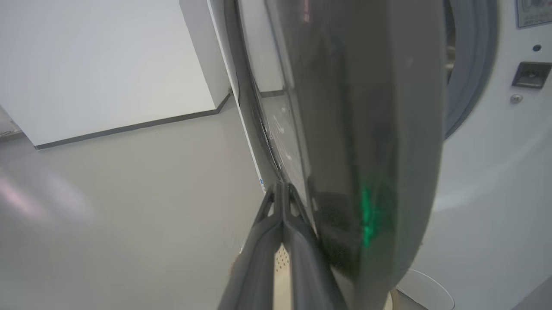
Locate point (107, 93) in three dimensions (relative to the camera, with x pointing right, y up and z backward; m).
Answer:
(-1.361, 0.496, -1.686)

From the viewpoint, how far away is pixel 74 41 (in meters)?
1.476

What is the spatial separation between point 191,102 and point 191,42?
44.9 centimetres

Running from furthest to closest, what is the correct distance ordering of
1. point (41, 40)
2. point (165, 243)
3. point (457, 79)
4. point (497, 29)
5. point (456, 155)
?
point (41, 40), point (165, 243), point (456, 155), point (457, 79), point (497, 29)

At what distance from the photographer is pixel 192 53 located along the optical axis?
1545 mm

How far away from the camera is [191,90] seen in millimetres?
1679

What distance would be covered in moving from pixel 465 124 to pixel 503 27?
9.2 cm

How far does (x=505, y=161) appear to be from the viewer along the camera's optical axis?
0.201 m

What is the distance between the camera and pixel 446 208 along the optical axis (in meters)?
0.261

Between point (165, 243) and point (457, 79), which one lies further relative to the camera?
point (165, 243)

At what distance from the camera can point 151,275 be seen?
22.22 inches

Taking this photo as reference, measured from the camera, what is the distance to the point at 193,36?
59.76 inches

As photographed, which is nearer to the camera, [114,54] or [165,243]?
[165,243]

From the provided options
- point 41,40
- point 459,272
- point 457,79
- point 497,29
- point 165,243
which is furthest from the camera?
point 41,40

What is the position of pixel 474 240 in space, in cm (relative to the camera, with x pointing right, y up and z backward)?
(24.2, -10.4, -24.4)

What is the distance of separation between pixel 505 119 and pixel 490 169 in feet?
0.185

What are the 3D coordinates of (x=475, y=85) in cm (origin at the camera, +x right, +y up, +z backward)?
(19.3, 6.6, -19.4)

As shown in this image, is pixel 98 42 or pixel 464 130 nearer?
pixel 464 130

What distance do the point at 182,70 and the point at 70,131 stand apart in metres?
1.158

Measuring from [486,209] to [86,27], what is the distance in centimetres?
220.0

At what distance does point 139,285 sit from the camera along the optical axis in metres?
0.543

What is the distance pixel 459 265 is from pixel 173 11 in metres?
1.839

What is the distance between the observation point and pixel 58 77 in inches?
62.67
